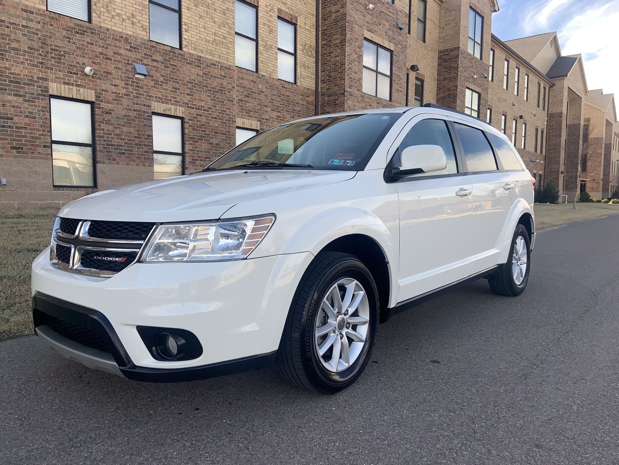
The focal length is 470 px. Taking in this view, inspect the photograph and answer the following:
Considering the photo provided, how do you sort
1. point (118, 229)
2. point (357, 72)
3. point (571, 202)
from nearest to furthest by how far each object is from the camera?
1. point (118, 229)
2. point (357, 72)
3. point (571, 202)

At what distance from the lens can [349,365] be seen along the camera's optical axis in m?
2.90

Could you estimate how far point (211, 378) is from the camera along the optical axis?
2.69 metres

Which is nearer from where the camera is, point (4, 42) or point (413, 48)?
point (4, 42)

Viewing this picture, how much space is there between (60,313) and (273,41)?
12.7 m

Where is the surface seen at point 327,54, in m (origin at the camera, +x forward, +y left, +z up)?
(15.01, -0.59, 5.72)

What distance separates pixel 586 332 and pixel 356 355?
7.76 ft

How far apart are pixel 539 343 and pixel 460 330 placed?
0.62 metres

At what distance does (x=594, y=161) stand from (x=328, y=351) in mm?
61219

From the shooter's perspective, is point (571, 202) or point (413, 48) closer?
point (413, 48)

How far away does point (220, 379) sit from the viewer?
3033mm

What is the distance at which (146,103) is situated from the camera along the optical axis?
1084cm

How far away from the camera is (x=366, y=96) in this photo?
15.7m

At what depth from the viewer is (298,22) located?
1445cm

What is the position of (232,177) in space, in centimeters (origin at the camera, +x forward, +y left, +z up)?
(317, 52, 37)

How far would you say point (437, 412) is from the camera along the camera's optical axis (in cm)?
262

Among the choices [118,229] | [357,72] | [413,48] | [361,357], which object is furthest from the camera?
[413,48]

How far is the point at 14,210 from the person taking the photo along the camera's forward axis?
9281 mm

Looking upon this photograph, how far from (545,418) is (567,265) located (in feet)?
18.4

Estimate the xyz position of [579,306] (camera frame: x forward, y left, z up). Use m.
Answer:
(4.86, -2.82, -0.78)

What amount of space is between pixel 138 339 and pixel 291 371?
2.78 ft

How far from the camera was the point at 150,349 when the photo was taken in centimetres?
224
